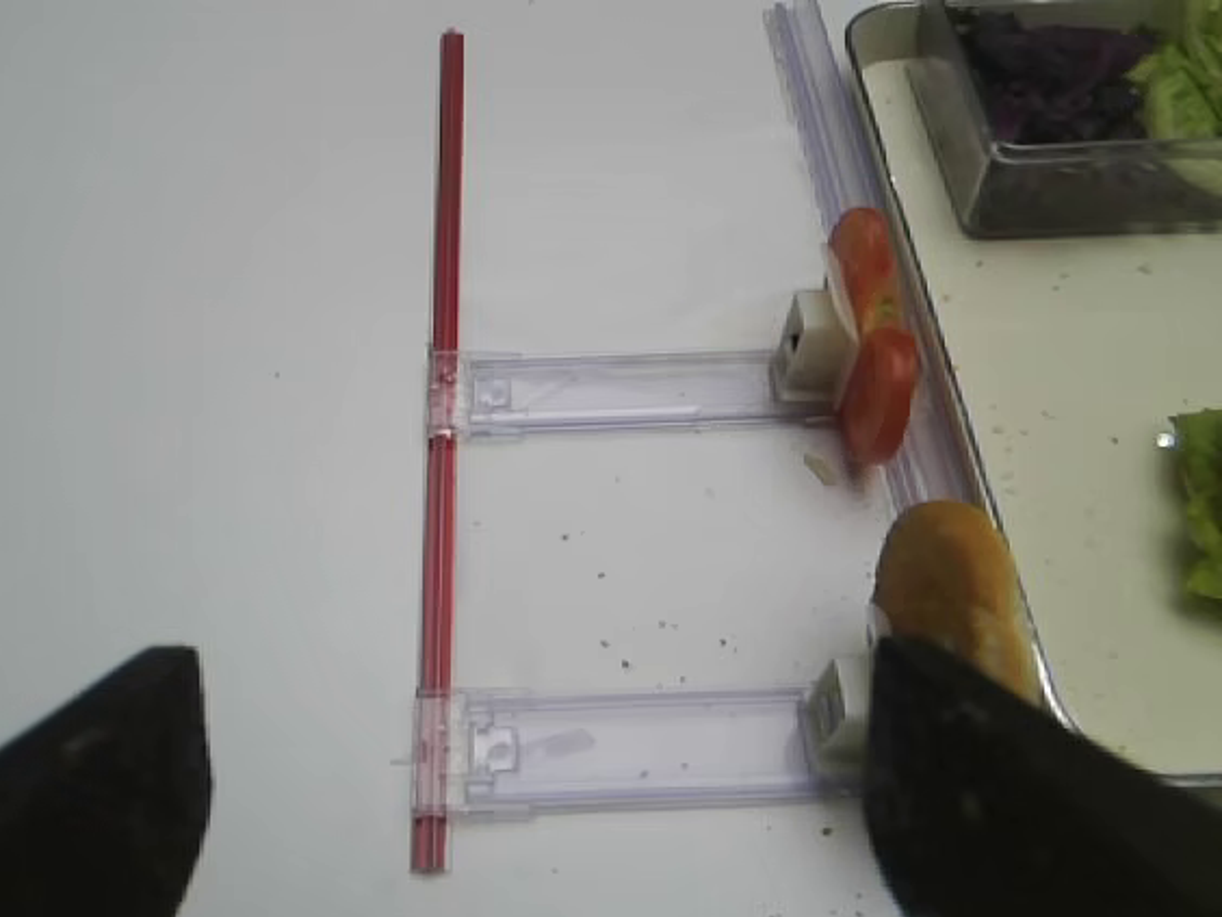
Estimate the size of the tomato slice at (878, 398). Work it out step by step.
Physical span ≈ 4.7 cm
Endpoints: (857, 463), (902, 330)
Span in the image = √((902 - 857)² + (463 - 330)²) = 140 px
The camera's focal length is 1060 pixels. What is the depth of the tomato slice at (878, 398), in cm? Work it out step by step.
Distance = focal length · physical span / span in the image = 1060 · 4.7 / 140 = 35.6 cm
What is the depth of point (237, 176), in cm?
48.1
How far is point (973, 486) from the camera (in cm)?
36.9
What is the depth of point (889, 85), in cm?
49.6
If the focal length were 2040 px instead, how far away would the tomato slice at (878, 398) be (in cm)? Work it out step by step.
Distance = focal length · physical span / span in the image = 2040 · 4.7 / 140 = 68.5 cm
